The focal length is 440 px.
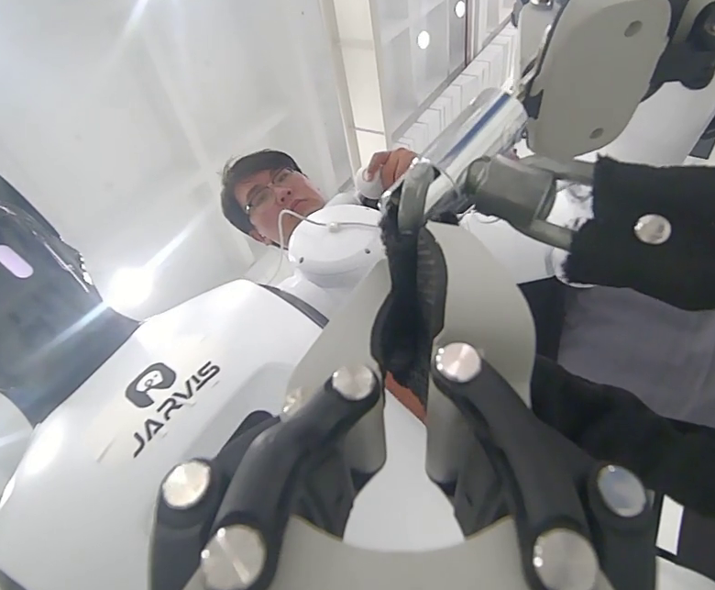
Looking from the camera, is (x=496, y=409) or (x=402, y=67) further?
(x=402, y=67)

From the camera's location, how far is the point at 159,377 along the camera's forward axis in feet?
1.07

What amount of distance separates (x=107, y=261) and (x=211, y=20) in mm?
2230

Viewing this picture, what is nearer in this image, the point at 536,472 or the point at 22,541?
the point at 536,472

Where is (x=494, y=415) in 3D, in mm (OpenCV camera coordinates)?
(22, 19, 70)

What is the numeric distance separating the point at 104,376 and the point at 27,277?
0.16 meters

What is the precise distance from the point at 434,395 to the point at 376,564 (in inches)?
1.10

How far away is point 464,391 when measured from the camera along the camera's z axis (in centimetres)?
7.2

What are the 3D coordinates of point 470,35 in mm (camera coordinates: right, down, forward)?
(1637, -3756, 5931)

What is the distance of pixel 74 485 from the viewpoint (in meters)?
0.30

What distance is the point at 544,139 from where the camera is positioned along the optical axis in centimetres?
14.8

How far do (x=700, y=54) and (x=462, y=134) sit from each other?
9.6 centimetres

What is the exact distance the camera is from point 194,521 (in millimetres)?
71

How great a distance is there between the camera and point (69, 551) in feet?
0.95

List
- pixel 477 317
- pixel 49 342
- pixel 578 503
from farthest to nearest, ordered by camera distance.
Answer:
1. pixel 49 342
2. pixel 477 317
3. pixel 578 503

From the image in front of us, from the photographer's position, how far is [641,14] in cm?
11.3

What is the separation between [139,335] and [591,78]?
15.06 inches

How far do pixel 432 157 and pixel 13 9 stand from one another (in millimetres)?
3890

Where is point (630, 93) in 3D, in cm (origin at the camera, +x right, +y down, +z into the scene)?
(9.3, -6.9, 13.5)

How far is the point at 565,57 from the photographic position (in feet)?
0.40

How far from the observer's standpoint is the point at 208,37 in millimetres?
3734

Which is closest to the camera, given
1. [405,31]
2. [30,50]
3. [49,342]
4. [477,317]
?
[477,317]

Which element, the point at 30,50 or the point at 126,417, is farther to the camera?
the point at 30,50
